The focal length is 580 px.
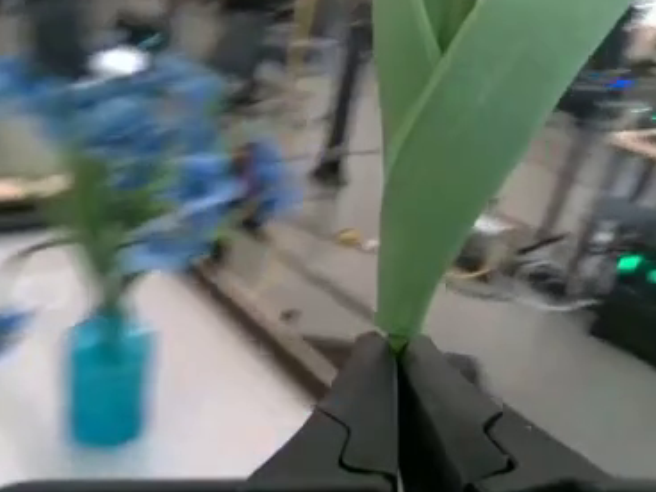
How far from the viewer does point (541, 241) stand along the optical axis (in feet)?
10.898

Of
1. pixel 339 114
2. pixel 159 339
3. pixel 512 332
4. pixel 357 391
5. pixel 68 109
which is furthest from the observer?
pixel 339 114

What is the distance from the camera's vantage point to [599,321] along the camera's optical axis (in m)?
2.657

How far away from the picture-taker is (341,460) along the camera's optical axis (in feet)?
0.198

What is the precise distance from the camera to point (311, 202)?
351.1 centimetres

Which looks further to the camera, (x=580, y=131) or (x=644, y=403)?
(x=580, y=131)

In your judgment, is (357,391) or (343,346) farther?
(343,346)

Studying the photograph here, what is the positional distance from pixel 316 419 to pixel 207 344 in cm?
54.4

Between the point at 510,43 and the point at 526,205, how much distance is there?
3525mm

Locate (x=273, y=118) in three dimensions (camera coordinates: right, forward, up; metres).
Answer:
(-0.418, 4.486, 0.984)

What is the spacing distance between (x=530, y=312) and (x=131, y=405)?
258.9 centimetres

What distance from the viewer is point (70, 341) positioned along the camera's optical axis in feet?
1.395

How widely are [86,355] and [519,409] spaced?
76.09 inches

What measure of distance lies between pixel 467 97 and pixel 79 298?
61.0 cm

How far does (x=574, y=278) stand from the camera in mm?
2990

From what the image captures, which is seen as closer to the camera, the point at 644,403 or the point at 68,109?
the point at 68,109

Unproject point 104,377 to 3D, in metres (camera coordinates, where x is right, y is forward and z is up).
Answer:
(-0.165, 0.422, -0.097)

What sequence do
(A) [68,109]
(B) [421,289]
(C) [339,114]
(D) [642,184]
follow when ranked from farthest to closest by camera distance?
(C) [339,114], (D) [642,184], (A) [68,109], (B) [421,289]

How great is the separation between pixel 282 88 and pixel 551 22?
4.615m

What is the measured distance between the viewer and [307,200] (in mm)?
3536

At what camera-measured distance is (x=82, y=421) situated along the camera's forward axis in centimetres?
43.9

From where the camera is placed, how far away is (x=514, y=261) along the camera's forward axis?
3170 mm

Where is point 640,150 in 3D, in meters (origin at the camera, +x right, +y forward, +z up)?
(1.485, 2.700, 0.453)
